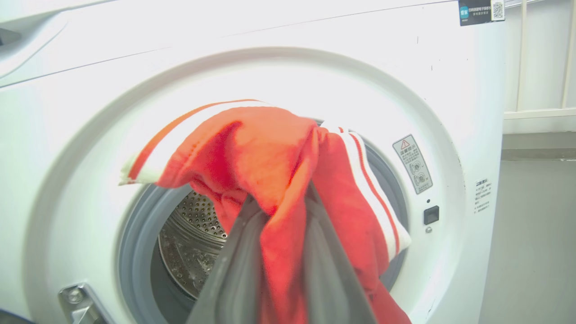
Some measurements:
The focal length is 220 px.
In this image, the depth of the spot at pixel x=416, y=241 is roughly 30 cm.
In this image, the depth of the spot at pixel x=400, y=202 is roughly 27 cm.
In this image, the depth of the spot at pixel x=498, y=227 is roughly 80 cm.
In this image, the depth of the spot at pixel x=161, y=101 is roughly 18 cm.
